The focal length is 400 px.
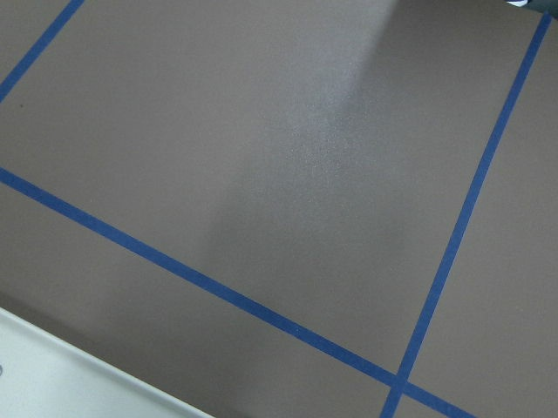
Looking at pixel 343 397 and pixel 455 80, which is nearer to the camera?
pixel 343 397

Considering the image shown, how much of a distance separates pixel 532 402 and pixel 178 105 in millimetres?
390

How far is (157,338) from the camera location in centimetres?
30.7

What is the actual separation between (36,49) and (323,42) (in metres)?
0.26

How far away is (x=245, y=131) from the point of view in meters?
0.35

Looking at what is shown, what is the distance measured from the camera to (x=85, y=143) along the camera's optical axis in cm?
33.3

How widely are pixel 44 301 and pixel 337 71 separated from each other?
0.32 meters

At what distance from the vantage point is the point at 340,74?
37.8cm

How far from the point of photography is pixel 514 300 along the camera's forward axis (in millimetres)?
350

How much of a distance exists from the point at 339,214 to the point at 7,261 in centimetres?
26.5

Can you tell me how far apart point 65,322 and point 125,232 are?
0.258 ft

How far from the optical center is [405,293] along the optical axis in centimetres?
33.9

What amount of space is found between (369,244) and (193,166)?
0.16 meters

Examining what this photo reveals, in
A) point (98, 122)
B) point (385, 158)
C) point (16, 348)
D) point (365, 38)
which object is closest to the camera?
point (16, 348)

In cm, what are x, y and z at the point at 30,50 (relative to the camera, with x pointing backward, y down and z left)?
(-34.5, -13.6, 21.5)

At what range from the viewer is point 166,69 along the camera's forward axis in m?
0.36

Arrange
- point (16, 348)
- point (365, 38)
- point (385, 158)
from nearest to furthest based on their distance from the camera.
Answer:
point (16, 348) < point (385, 158) < point (365, 38)

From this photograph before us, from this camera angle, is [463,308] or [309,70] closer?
[463,308]

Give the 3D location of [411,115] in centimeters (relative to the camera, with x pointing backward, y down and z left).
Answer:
(-37.8, -8.7, -12.4)

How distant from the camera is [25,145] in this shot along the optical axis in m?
0.33

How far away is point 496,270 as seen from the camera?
1.162 feet

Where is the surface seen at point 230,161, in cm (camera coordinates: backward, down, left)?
(-34.6, -4.0, 4.2)

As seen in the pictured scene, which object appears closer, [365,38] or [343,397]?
[343,397]
